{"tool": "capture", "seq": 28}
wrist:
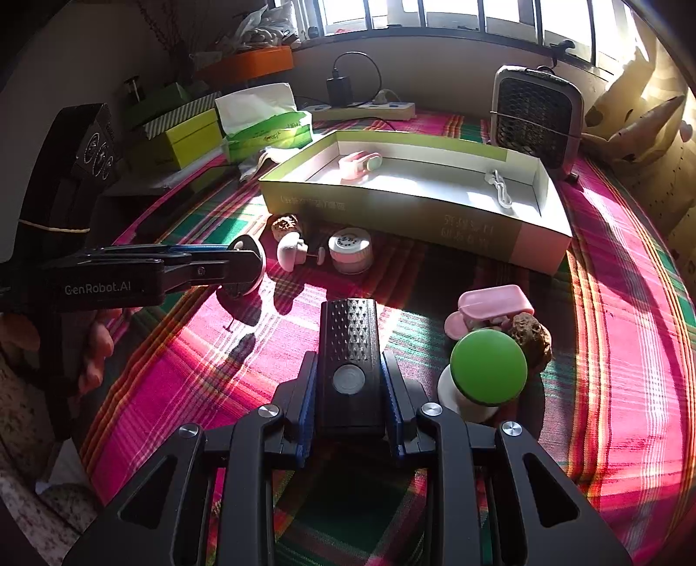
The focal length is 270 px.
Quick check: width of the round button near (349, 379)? 0.5 in.
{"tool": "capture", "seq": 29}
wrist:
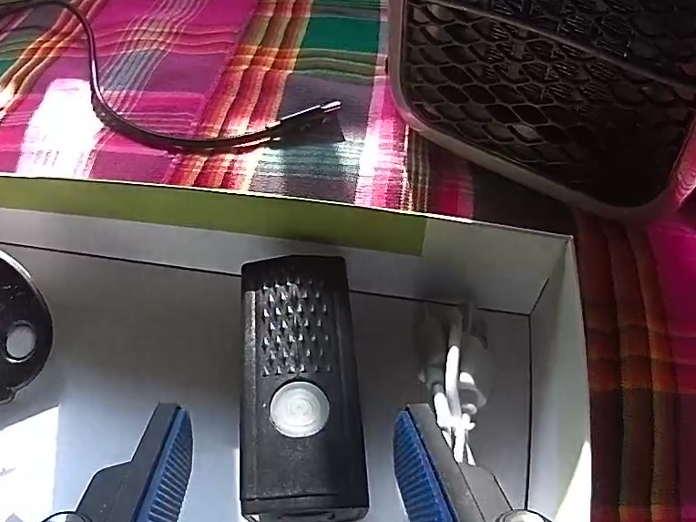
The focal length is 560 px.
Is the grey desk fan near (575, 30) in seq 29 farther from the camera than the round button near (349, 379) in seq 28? Yes.
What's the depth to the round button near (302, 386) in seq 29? 4.9 in.
